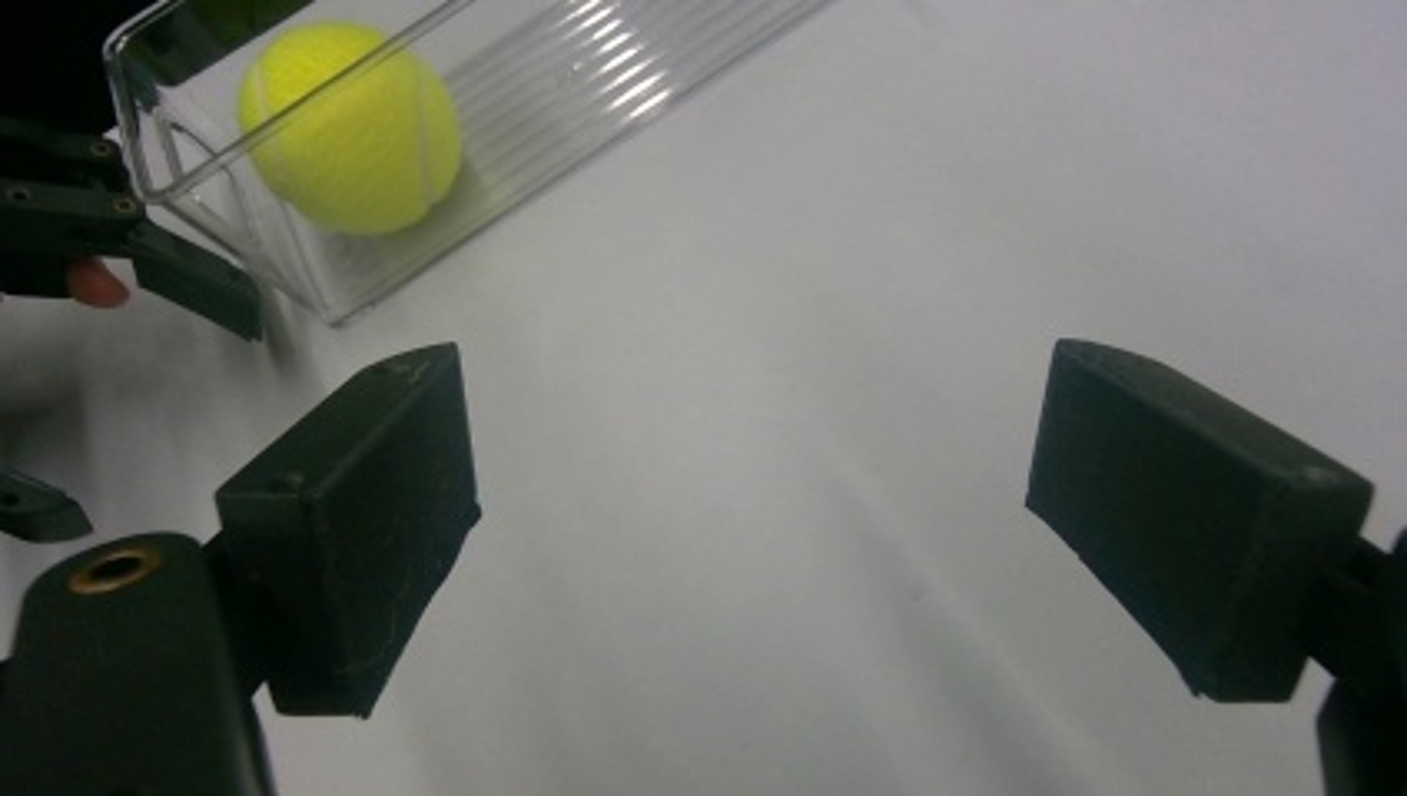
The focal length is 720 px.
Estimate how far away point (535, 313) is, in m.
0.240
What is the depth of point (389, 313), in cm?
25.8
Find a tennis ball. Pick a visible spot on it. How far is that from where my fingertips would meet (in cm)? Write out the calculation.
Where the fingertips would meet: pixel (759, 439), depth ≈ 11.2 cm
Tennis ball: pixel (360, 160), depth ≈ 22.5 cm
Ahead = object depth − fingertip depth = 22.5 − 11.2 = 11.3 cm
Right of the fingertips ≈ -11.6 cm
Down from the fingertips ≈ -8.1 cm
Distance = √(ahead² + right² + down²) = √(11.3² + (-11.6)² + (-8.1)²) = 18.1 cm
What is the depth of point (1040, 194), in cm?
21.1
